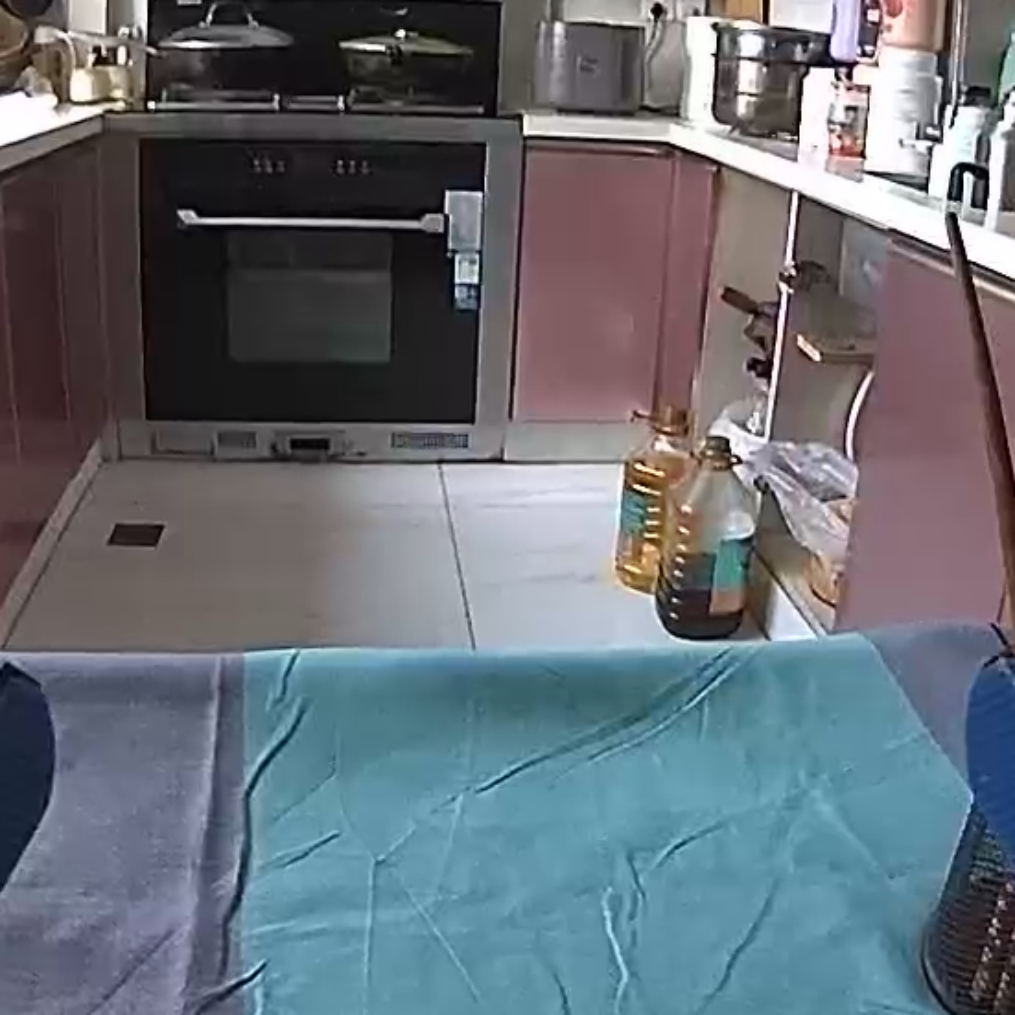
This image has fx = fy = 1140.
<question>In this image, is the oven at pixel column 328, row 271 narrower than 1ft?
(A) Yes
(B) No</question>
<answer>B</answer>
